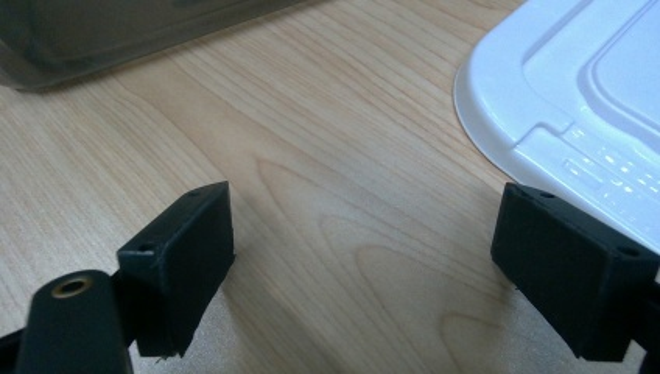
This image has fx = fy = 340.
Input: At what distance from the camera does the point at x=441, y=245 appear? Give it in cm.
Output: I'd say 10.3 cm.
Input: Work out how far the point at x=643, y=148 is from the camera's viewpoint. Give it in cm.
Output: The point at x=643, y=148 sits about 10.9 cm away.
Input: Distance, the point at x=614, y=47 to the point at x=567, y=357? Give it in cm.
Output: I'd say 11.4 cm.
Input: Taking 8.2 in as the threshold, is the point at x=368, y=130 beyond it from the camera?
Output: no
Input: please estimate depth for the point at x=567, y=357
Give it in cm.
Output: Roughly 8.7 cm.
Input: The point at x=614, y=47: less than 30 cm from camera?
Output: yes
